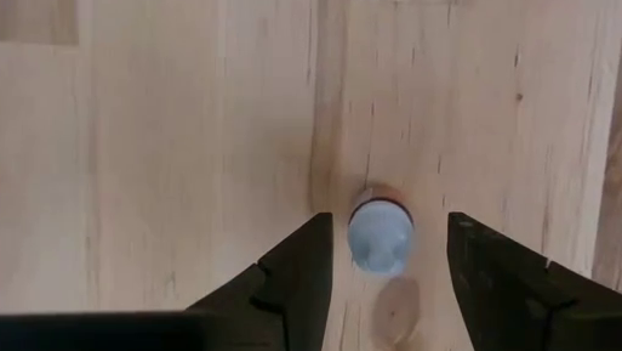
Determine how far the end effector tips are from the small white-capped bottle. 1 cm
